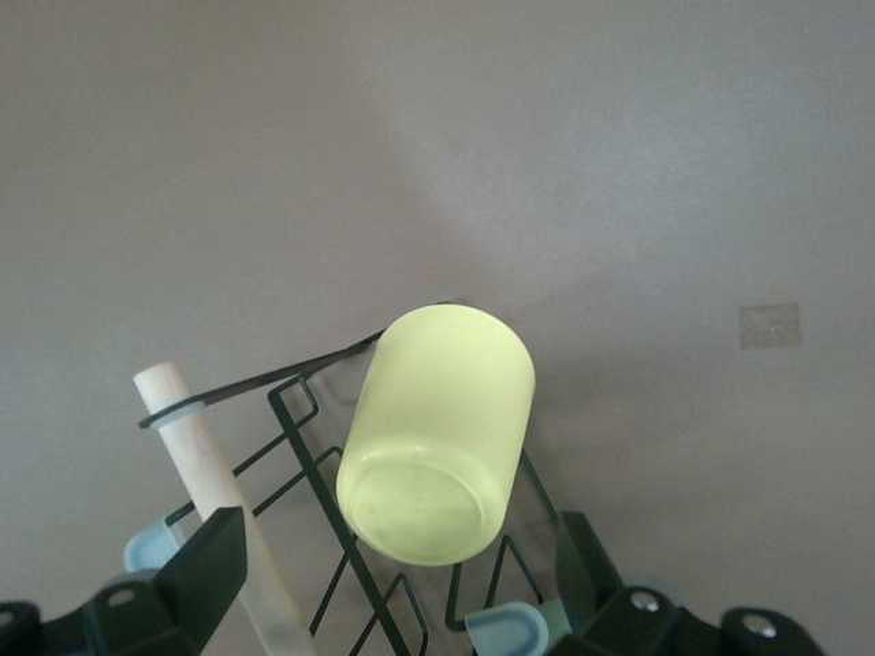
1. Teleop check: in the wrist view, should I jog up or down to line up with the yellow cup, and how far, in centimeters? Round it.
up by 2
2. How much distance separates the camera from the yellow cup, in centimeters? Round it. Number only.
16
